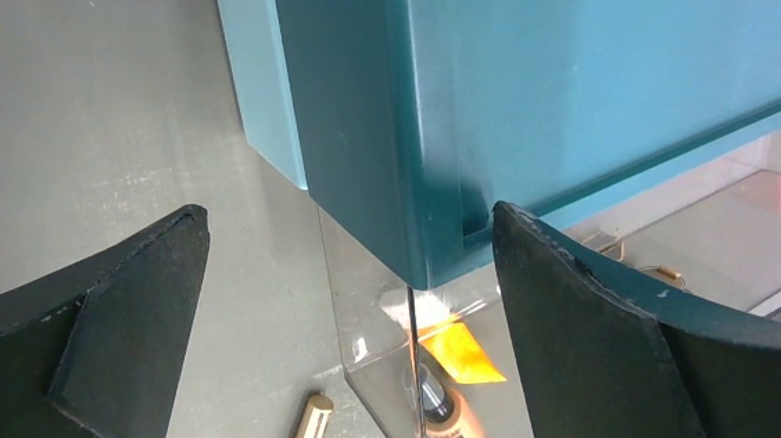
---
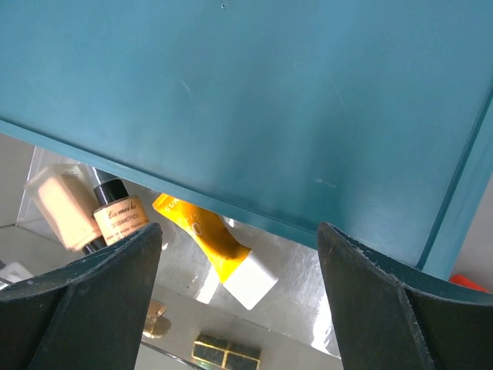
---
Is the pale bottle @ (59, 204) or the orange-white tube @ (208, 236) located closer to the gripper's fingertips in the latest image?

The orange-white tube

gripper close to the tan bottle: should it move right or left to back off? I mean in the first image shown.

Left

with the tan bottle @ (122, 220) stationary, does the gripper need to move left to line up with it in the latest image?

Yes

